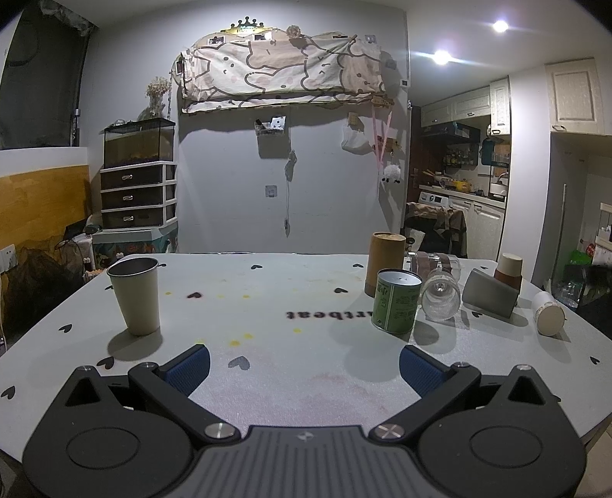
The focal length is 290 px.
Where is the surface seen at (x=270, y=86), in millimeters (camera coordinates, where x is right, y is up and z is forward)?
(-156, 742, 1155)

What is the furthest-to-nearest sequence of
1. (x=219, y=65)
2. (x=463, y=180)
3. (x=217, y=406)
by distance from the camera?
(x=463, y=180) → (x=219, y=65) → (x=217, y=406)

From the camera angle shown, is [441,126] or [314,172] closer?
[314,172]

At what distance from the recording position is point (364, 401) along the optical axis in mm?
278

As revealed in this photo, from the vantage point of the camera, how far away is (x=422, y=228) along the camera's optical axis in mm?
1499

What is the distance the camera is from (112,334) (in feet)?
1.20

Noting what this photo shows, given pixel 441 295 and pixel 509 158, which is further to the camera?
pixel 509 158

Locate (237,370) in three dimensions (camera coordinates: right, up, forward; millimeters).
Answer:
(-84, -147, 321)

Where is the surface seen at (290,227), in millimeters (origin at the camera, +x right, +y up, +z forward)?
(-73, 103, 1382)

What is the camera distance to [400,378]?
1.031 feet

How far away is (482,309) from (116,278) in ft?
2.12

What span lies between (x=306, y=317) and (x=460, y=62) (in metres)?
2.29

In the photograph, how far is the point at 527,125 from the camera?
4.753 ft

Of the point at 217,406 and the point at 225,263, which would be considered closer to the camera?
the point at 217,406

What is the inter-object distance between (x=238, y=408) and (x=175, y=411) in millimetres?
234

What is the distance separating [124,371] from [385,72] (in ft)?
4.93

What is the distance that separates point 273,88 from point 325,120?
0.941ft

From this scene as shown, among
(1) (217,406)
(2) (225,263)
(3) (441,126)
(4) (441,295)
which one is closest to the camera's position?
(1) (217,406)

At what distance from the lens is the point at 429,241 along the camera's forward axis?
58.89 inches

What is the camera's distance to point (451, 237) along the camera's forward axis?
1.52 m

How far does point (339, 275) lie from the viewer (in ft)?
2.15

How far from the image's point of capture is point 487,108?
196.7cm

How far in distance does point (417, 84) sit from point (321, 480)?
10.184 feet
